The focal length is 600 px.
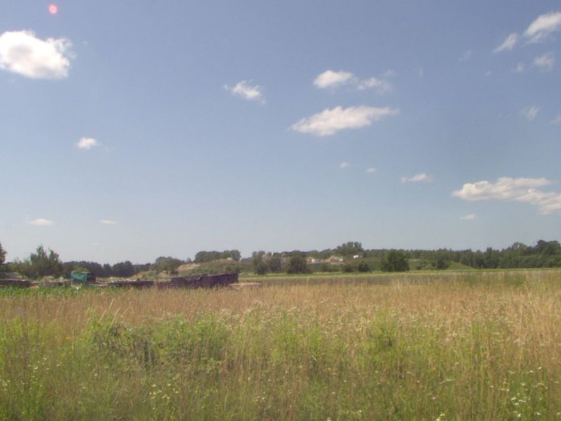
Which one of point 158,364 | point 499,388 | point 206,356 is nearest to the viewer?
point 499,388

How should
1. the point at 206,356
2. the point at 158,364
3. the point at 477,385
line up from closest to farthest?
the point at 477,385 < the point at 206,356 < the point at 158,364

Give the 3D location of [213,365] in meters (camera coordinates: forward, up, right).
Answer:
(6.48, -1.64, -0.74)

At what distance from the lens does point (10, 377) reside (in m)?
6.34

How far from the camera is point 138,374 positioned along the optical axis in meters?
6.97

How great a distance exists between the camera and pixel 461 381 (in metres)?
5.89

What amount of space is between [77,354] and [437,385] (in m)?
4.47

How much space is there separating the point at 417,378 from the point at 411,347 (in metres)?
0.35

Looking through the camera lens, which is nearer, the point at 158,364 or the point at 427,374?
the point at 427,374

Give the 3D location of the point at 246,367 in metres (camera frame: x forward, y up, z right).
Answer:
(6.46, -1.65, -0.38)

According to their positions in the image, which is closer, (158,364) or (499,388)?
(499,388)

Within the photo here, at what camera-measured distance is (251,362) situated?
6.74m

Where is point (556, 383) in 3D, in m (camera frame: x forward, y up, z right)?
(5.74, -1.54, 2.50)

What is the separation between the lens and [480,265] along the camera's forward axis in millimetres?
30349

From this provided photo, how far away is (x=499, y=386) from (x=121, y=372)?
158 inches

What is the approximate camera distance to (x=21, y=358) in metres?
6.21

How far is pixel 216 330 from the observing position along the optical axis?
6542 mm

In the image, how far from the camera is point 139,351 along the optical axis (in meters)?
6.48

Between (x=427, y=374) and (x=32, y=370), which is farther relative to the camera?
(x=32, y=370)

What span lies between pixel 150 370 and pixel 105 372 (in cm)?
116

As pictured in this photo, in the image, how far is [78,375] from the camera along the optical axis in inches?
270

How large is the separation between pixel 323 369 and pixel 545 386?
7.87 ft

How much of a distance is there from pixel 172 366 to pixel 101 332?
2.08 m
